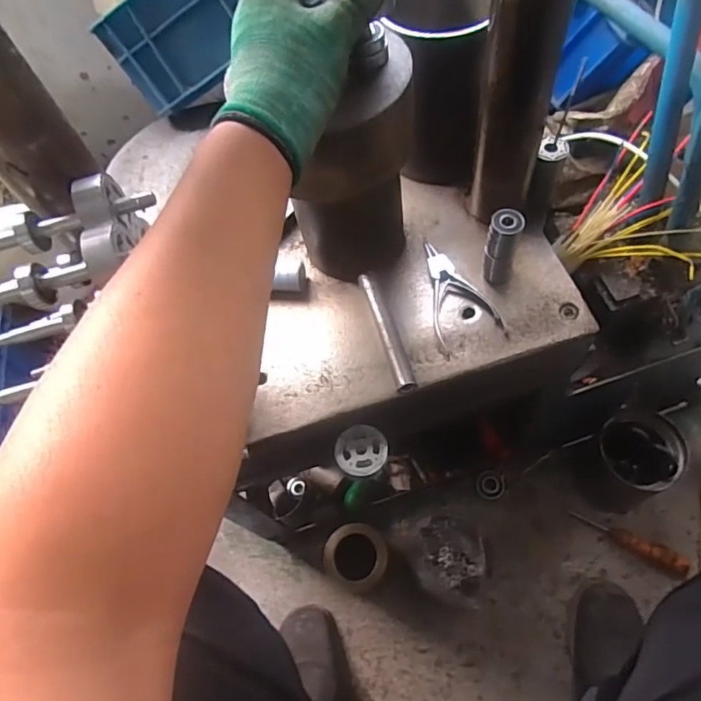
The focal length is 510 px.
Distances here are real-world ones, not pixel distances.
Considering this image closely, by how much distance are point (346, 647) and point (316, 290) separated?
0.56m

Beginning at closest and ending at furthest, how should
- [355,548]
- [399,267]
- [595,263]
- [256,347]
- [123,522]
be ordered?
[123,522]
[256,347]
[399,267]
[595,263]
[355,548]

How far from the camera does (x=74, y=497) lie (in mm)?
197

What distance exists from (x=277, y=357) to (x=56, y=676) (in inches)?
14.73

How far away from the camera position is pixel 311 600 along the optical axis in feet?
2.74

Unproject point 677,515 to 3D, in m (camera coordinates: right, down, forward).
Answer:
(0.537, 0.270, 0.815)

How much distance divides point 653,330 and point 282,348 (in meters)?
0.48

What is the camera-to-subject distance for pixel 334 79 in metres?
0.31

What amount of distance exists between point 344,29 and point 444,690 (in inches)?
32.77

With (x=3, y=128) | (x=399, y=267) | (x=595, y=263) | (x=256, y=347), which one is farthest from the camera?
(x=595, y=263)

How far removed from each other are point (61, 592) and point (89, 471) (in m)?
0.04

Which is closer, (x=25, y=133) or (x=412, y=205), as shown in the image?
(x=25, y=133)

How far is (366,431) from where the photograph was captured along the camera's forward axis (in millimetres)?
524

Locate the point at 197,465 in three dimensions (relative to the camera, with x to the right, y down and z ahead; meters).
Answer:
(-0.067, 0.051, 0.237)

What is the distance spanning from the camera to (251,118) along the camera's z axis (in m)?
0.30

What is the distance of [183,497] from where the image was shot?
231mm

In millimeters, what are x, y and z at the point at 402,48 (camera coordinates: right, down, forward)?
(42, -240, 399)

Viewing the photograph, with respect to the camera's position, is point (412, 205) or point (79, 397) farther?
point (412, 205)

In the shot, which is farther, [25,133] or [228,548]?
[228,548]

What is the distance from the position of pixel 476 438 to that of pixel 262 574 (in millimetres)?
412

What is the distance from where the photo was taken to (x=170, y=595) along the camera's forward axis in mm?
225

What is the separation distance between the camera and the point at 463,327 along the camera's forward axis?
526 millimetres

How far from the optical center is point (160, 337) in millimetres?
238
